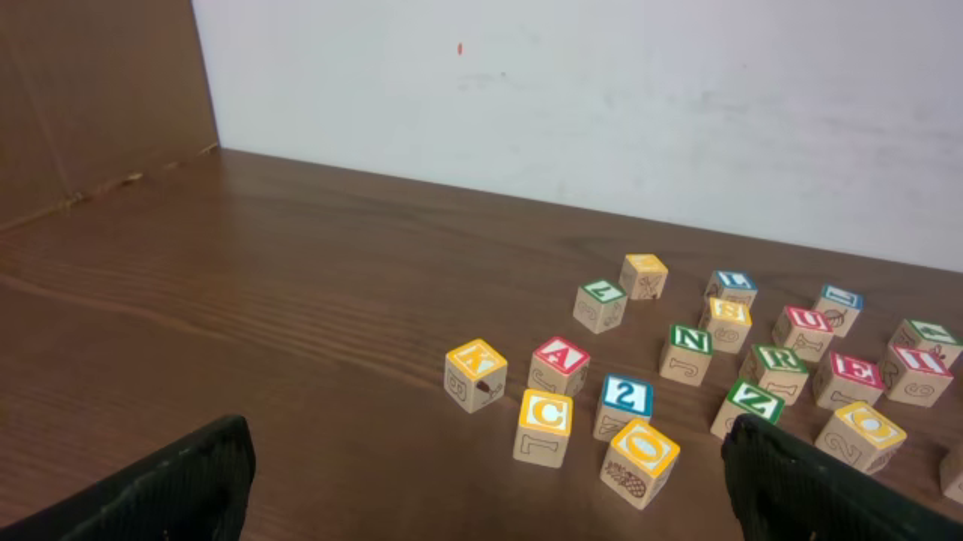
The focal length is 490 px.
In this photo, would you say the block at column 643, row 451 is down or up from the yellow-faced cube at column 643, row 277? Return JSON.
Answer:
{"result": "down"}
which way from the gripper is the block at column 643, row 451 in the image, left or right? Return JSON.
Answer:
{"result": "right"}
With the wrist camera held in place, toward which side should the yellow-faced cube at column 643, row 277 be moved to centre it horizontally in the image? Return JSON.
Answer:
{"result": "left"}
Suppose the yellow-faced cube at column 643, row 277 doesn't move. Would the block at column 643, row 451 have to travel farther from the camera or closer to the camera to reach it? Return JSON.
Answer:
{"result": "farther"}
